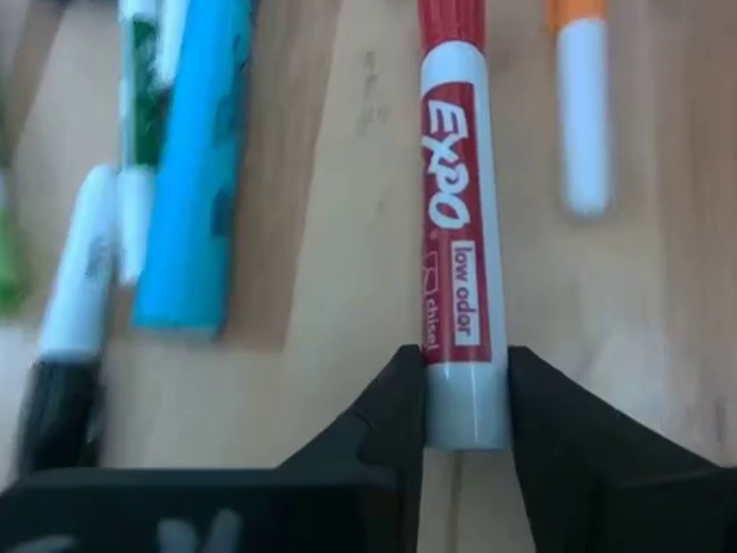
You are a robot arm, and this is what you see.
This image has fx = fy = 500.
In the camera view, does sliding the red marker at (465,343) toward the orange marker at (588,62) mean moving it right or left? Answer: Right
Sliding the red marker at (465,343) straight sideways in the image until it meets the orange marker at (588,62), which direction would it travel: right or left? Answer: Right
